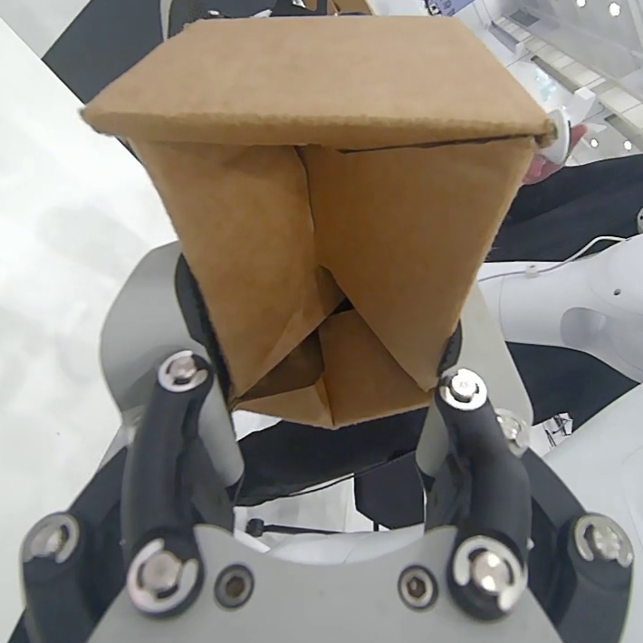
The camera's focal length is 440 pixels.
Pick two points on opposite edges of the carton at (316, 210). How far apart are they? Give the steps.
Real span: about 7.4 cm
Edge pixels: (193, 273), (534, 100)
Span in the image = sqrt((534 - 193)^2 + (273 - 100)^2) = 382 px
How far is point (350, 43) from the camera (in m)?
0.09
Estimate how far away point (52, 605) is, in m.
0.06
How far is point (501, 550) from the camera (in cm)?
6.1
